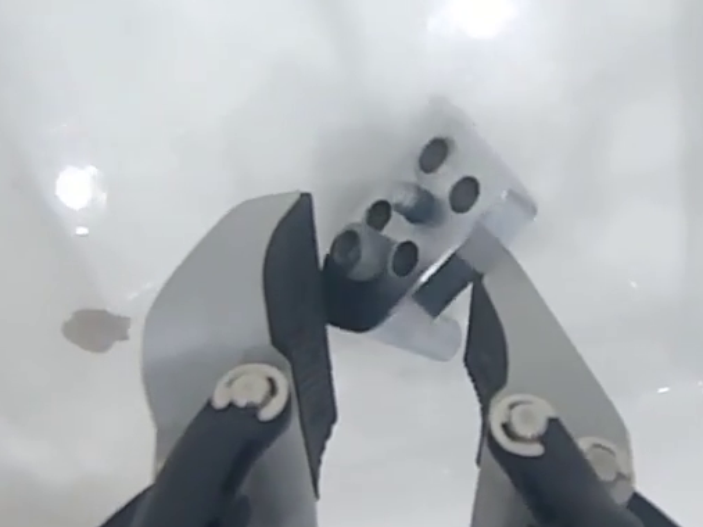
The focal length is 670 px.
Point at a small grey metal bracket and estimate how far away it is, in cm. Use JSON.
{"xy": [438, 221], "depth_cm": 13.0}
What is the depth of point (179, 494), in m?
0.08
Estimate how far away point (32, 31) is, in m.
0.12
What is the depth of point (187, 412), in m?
0.10
